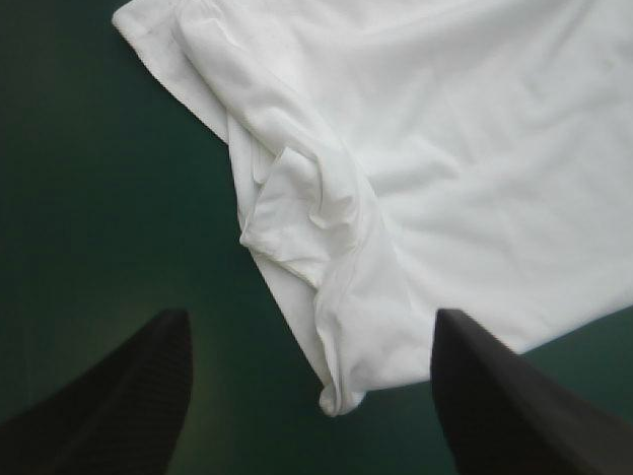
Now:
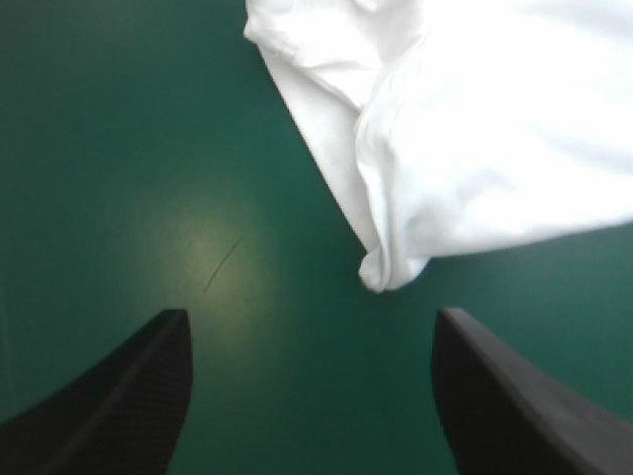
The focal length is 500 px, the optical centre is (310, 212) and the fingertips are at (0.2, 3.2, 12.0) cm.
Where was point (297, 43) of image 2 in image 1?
[275, 247]
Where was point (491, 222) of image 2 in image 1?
[405, 366]
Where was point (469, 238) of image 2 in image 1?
[391, 377]
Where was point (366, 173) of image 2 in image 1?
[322, 335]
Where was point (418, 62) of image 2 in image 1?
[353, 265]
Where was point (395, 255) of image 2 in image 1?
[343, 390]
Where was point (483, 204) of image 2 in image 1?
[400, 354]
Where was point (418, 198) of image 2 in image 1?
[357, 353]
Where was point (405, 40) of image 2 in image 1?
[344, 247]
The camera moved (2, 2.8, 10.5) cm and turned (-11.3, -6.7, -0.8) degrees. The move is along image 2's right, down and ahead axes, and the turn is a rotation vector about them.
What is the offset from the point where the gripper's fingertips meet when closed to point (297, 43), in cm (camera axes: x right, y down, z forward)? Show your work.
Same point in image 1: (275, 247)
Lens distortion: small
Without the rotation = (275, 247) rotated by (11.3, 6.7, 0.8) degrees = (334, 148)
Disparity in y = 148 − 43 = 105 px
Pixels from centre = 148 − 212 = -64 px
Depth = (focal length × move down − pixels from centre × move ahead) ÷ disparity = (500 × 2.8 − (-64) × 10.5) ÷ 105 = (1400 − (-672)) ÷ 105 = 2072 ÷ 105 = 19.7 cm
Right of the camera = (x − centre x) × depth ÷ focal length = (297 − 310) × 19.7 ÷ 500 = -0.5 cm
Down from the camera = (y − centre y) × depth ÷ focal length = (43 − 212) × 19.7 ÷ 500 = -6.7 cm
Offset = (right, down, depth) − fingertips = (-0.5, -6.7, 19.7) − (0.2, 3.2, 12.0) = (-0.7, -9.9, 7.7) cm
Between the fingers? no
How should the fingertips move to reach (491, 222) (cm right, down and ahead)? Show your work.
Same point in image 1: (405, 366)
Lens distortion: small
Without the rotation = (405, 366) rotated by (11.3, 6.7, 0.8) degrees = (461, 267)
Disparity in y = 267 − 222 = 45 px
Pixels from centre = 267 − 212 = 55 px
Depth = (focal length × move down − pixels from centre × move ahead) ÷ disparity = (500 × 2.8 − 55 × 10.5) ÷ 45 = (1400 − 577.5) ÷ 45 = 822.5 ÷ 45 = 18.3 cm
Right of the camera = (x − centre x) × depth ÷ focal length = (491 − 310) × 18.3 ÷ 500 = 6.6 cm
Down from the camera = (y − centre y) × depth ÷ focal length = (222 − 212) × 18.3 ÷ 500 = 0.4 cm
Offset = (right, down, depth) − fingertips = (6.6, 0.4, 18.3) − (0.2, 3.2, 12.0) = (6.4, -2.8, 6.3) cm
Between the fingers? no
